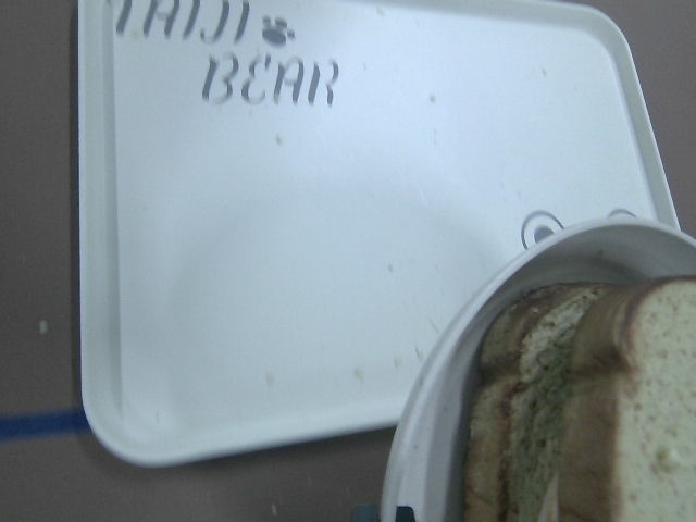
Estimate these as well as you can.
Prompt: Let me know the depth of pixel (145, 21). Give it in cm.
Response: 29.0 cm.

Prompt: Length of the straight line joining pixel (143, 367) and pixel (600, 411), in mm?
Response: 200 mm.

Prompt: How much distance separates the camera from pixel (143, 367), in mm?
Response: 245 mm.

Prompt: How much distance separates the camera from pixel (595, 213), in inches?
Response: 13.9 in.

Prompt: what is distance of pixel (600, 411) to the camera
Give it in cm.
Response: 13.7 cm.

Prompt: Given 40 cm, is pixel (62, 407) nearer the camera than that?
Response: Yes.

